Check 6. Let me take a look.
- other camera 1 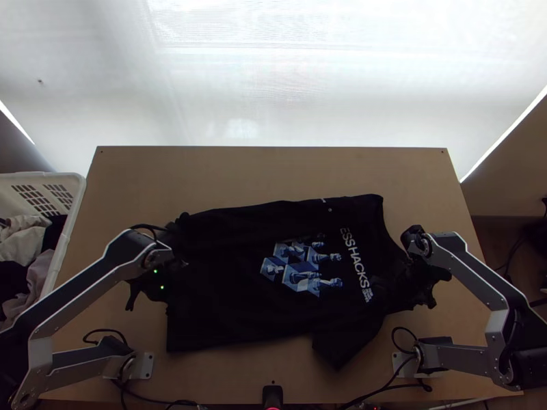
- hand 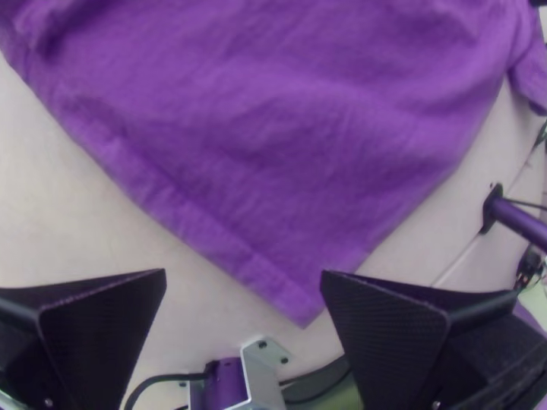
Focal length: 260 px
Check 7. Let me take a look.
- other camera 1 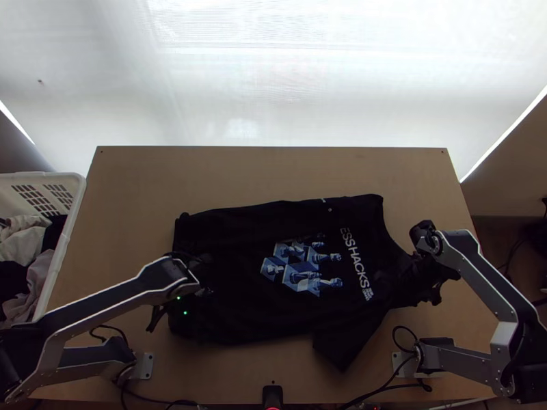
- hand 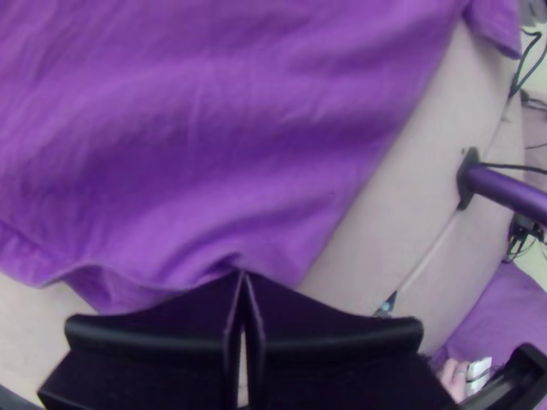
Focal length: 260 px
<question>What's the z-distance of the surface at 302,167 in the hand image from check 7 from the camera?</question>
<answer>Around 13.0 cm</answer>
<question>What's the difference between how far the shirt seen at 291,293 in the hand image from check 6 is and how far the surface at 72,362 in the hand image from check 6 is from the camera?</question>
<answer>Around 13.8 cm</answer>
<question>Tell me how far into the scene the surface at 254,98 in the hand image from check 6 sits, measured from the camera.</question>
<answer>Around 12.4 cm</answer>
